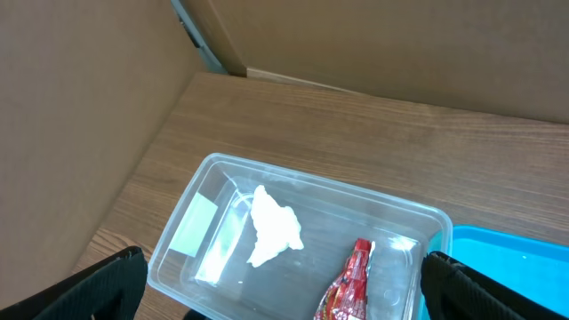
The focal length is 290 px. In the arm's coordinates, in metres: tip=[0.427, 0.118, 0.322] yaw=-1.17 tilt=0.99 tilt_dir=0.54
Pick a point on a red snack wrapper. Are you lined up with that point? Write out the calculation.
Red snack wrapper: at (342, 306)
Spot straight below the gripper: (334, 307)
Offset right in the image ≈ 0.009 m
Offset up in the image ≈ 0.001 m
Image right, in the arm's axes = (cos(yaw), sin(yaw)) = (cos(-1.17), sin(-1.17)) = (0.390, -0.921)
Image up, in the arm's axes = (-sin(yaw), cos(yaw)) = (0.921, 0.390)
Move = offset right * image right + offset up * image up = 0.009 * (0.390, -0.921) + 0.001 * (0.921, 0.390) = (0.004, -0.008) m
Target = tip + move = (0.427, 0.118) + (0.004, -0.008) = (0.431, 0.110) m
Length of the move = sqrt(0.004^2 + (-0.008)^2) = 0.009 m
Lined up (within 0.02 m)? 0.009 < 0.02, so yes
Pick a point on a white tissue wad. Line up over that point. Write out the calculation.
White tissue wad: at (276, 222)
Spot straight below the gripper: (334, 307)
Offset right in the image ≈ -0.070 m
Offset up in the image ≈ 0.104 m
Image right, in the arm's axes = (cos(yaw), sin(yaw)) = (cos(-1.17), sin(-1.17)) = (0.390, -0.921)
Image up, in the arm's axes = (-sin(yaw), cos(yaw)) = (0.921, 0.390)
Move = offset right * image right + offset up * image up = -0.070 * (0.390, -0.921) + 0.104 * (0.921, 0.390) = (0.068, 0.105) m
Target = tip + move = (0.427, 0.118) + (0.068, 0.105) = (0.495, 0.223) m
Length of the move = sqrt(0.068^2 + 0.105^2) = 0.125 m
Lined up before moving (within 0.02 m)? 0.125 >= 0.02, so no
